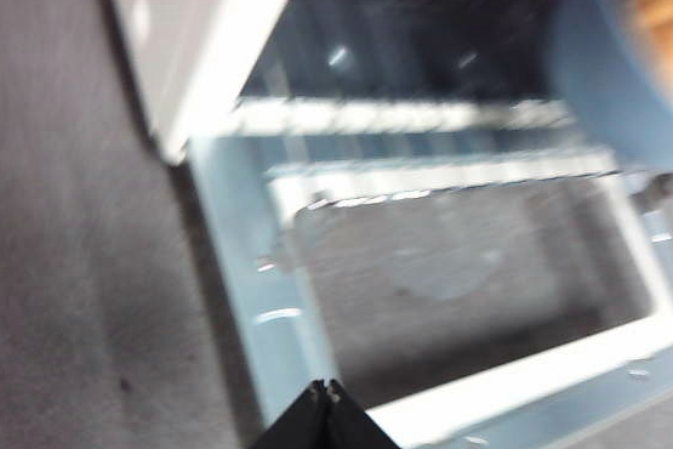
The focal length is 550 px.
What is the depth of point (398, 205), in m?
0.32
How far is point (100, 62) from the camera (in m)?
0.26
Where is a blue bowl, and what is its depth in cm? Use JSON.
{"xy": [599, 73], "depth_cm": 23.0}
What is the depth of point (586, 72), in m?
0.23
